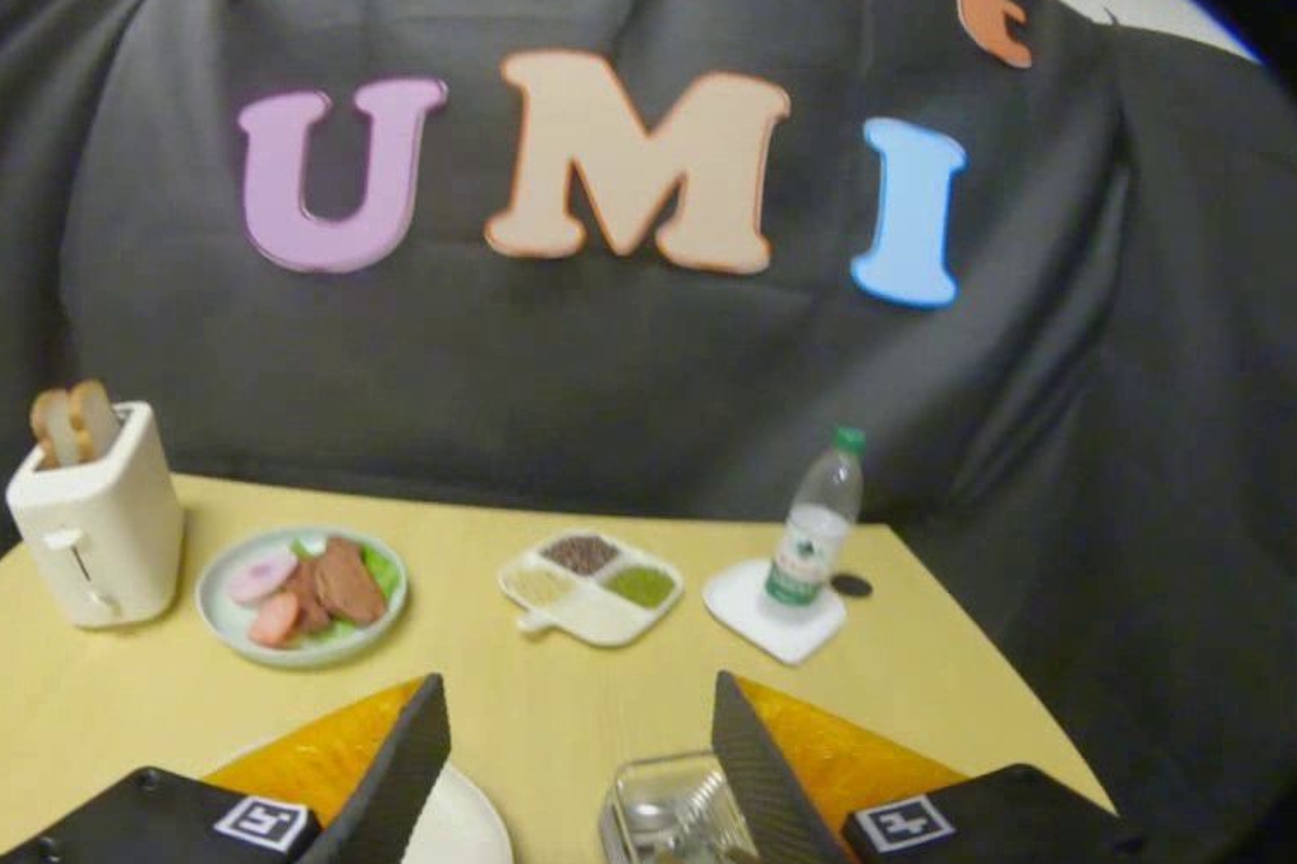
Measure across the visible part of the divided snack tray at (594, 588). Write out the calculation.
Actual size: about 18.3 cm
Opposite edges: (506, 565), (671, 610)
Size in pixels = sqrt((671 - 506)^2 + (610 - 565)^2) = 171 px
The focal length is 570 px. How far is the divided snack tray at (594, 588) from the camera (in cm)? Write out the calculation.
Distance from the camera = focal length * actual size / size in pixels = 570 * 18.3 / 171 = 61.0 cm
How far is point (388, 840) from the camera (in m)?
0.08
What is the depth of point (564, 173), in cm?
60.1
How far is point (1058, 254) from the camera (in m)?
0.59
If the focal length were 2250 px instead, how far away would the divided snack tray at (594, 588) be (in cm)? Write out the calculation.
Distance from the camera = focal length * actual size / size in pixels = 2250 * 18.3 / 171 = 240.8 cm
